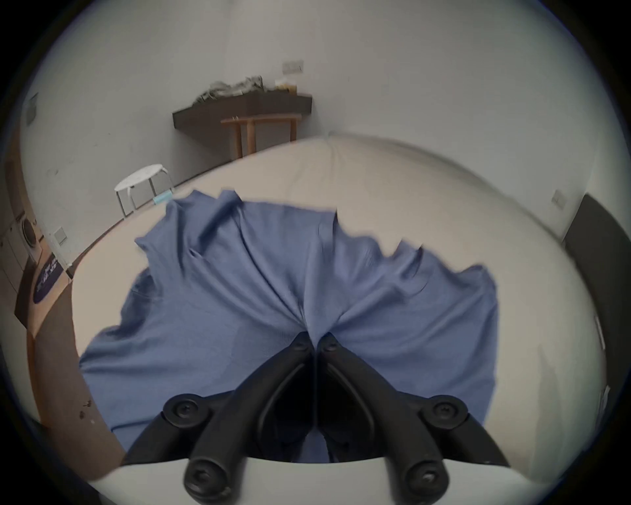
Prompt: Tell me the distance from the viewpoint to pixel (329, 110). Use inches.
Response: ~41.8 inches

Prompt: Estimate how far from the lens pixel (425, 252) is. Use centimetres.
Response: ~22.4 centimetres

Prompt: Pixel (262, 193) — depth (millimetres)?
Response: ~335 millimetres

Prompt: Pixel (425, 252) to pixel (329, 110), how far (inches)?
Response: ~51.6 inches

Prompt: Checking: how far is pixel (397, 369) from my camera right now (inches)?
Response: ~5.2 inches

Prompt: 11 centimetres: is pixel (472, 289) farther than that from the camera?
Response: yes

